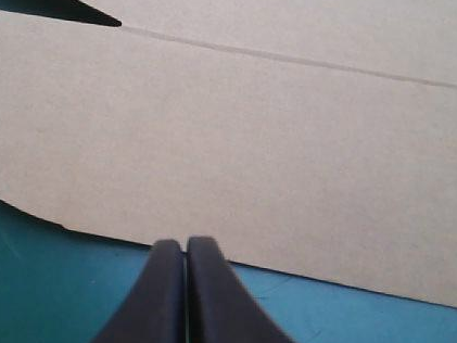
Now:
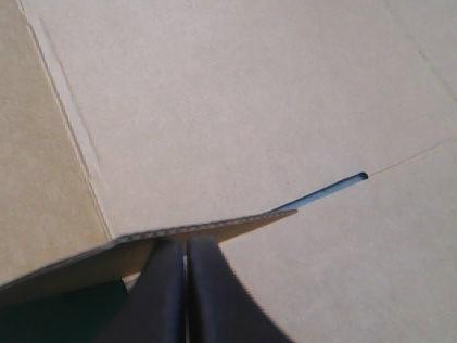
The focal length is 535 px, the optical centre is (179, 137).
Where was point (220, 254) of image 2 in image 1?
on the gripper
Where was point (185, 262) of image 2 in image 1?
on the gripper
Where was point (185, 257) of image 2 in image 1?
on the gripper
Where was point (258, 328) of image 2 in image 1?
on the gripper
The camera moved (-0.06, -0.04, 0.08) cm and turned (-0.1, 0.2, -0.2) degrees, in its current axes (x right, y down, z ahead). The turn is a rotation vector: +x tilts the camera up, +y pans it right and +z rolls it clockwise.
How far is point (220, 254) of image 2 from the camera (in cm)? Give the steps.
In image 1: it moves with the camera, so can't triangulate
Estimated depth ≈ 10.6 cm
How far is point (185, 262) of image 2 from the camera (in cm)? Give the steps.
In image 1: it moves with the camera, so can't triangulate
Estimated depth ≈ 10.4 cm
